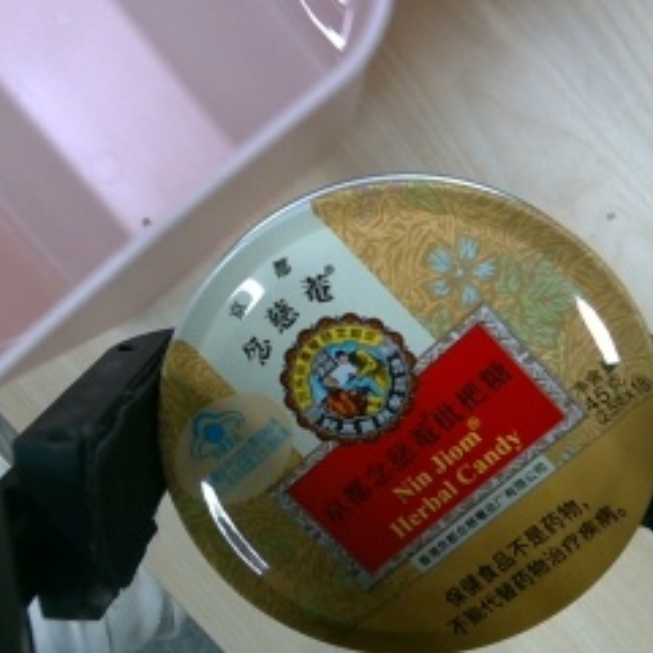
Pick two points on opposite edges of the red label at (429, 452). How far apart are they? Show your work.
Physical size ≈ 3.2 cm
Endpoints: (333, 537), (523, 371)
Apparent size = √((523 - 333)² + (537 - 371)²) = 252 px
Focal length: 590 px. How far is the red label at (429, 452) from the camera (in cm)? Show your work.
Distance from the camera = focal length · physical size / apparent size = 590 · 3.2 / 252 = 7.5 cm
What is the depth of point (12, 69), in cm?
23.2
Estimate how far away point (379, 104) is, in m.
0.235
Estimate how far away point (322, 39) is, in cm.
22.8
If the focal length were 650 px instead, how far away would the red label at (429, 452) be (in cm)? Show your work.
Distance from the camera = focal length · physical size / apparent size = 650 · 3.2 / 252 = 8.3 cm
